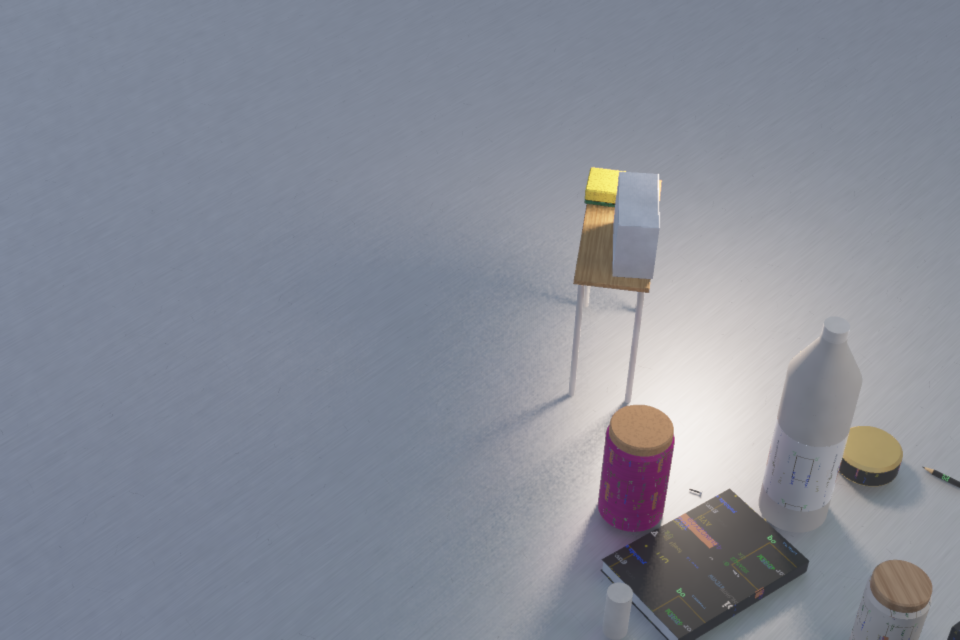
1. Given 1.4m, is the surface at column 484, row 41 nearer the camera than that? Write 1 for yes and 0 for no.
0
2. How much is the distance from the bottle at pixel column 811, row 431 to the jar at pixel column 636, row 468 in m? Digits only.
0.21
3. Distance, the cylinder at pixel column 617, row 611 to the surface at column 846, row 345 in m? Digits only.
0.41
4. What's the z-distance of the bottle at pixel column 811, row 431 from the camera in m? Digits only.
1.76
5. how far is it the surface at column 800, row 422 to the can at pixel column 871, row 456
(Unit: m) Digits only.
0.22
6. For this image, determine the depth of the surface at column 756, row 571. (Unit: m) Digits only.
1.80
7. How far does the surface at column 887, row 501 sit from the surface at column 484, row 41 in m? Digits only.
1.25
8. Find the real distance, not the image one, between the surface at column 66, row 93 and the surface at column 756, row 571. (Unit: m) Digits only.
1.50
